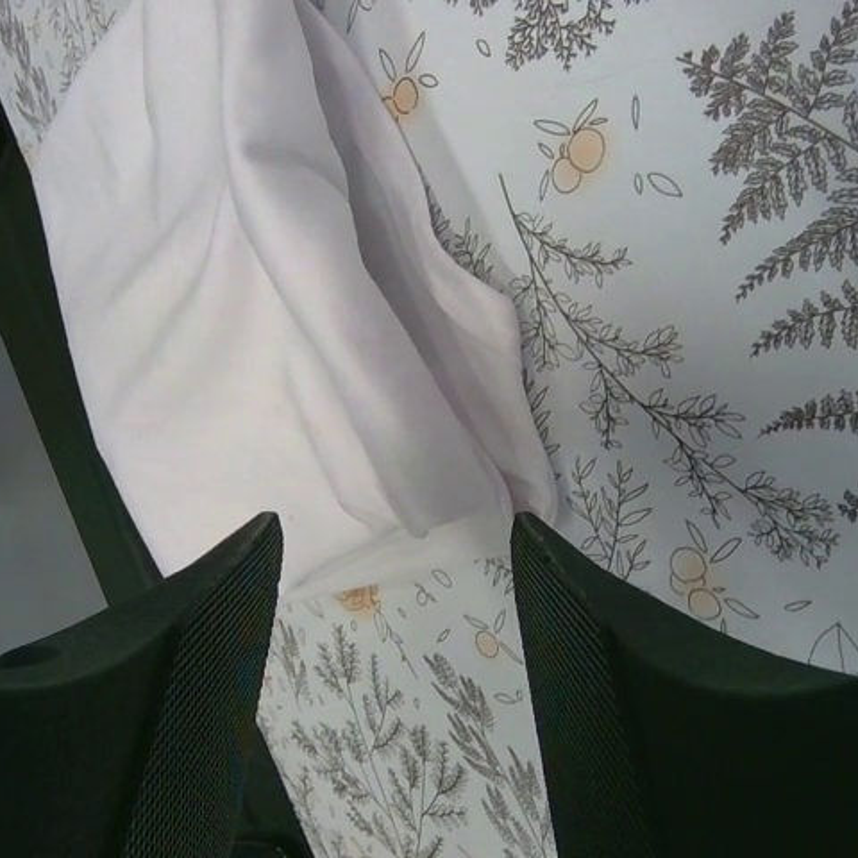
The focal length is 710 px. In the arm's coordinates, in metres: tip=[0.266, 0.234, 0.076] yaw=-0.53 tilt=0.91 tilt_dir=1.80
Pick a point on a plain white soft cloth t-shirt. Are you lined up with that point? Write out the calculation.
Plain white soft cloth t-shirt: at (286, 353)
Where the gripper would land if lowered vertically: (548, 461)
Offset right in the picture: about -0.083 m
Offset up in the picture: about 0.025 m
Picture right, in the arm's axes = (cos(yaw), sin(yaw)) = (cos(-0.53), sin(-0.53)) = (0.863, -0.506)
Picture up, in the arm's axes = (-sin(yaw), cos(yaw)) = (0.506, 0.863)
Move = offset right * picture right + offset up * picture up = -0.083 * (0.863, -0.506) + 0.025 * (0.506, 0.863) = (-0.059, 0.064) m
Target = tip + move = (0.266, 0.234) + (-0.059, 0.064) = (0.207, 0.298) m
Distance to move = sqrt((-0.059)^2 + 0.064^2) = 0.087 m
Lined up (within 0.02 m)? 0.087 >= 0.02, so no
